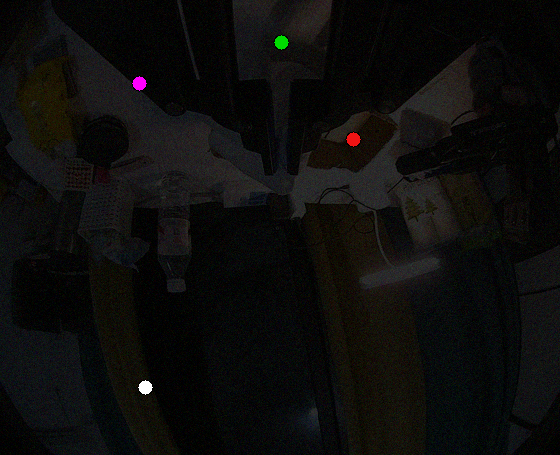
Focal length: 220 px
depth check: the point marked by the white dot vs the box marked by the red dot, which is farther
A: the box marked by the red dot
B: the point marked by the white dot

B

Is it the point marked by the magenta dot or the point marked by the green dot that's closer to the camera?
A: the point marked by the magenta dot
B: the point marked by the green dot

A

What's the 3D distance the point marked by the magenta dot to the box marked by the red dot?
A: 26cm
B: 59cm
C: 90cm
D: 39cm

D

